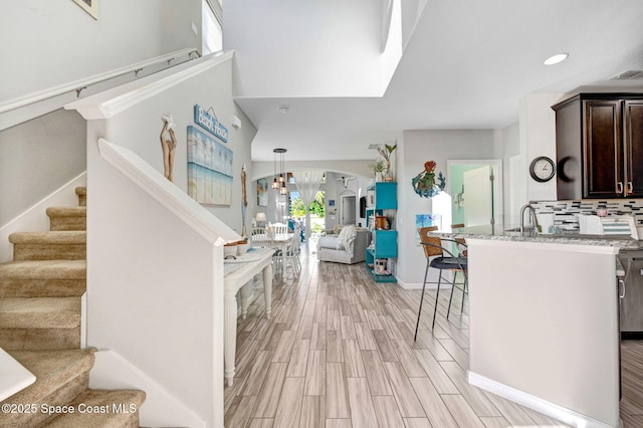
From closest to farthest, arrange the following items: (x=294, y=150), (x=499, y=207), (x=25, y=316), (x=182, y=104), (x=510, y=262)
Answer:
1. (x=25, y=316)
2. (x=510, y=262)
3. (x=182, y=104)
4. (x=499, y=207)
5. (x=294, y=150)

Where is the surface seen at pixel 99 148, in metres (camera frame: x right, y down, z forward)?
(-1.10, -0.33, 1.46)

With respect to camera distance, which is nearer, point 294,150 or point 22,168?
point 22,168

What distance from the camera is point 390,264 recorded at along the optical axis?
5547 millimetres

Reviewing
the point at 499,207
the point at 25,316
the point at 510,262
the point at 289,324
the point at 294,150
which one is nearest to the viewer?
the point at 25,316

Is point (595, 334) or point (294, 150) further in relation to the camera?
point (294, 150)

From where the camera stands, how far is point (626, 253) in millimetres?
2600

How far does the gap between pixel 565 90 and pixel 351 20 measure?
2579 millimetres

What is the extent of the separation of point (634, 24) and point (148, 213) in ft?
11.3

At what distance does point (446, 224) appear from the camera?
16.1 feet

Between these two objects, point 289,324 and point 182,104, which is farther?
point 289,324

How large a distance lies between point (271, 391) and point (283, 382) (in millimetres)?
123

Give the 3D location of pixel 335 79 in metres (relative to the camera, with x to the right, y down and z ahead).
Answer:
(0.16, -1.62, 3.54)

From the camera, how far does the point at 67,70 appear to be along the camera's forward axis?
97.1 inches

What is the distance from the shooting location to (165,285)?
1.44m

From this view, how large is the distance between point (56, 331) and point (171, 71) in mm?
2025

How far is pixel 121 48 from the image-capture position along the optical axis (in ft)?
10.1

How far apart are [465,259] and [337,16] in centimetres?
311

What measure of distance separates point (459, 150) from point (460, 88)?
1.78m

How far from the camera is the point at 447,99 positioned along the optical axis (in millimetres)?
3564

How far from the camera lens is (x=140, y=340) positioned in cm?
145

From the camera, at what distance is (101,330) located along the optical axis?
57.3 inches

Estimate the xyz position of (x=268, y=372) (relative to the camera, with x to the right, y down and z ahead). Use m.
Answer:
(-0.40, 1.19, 2.21)
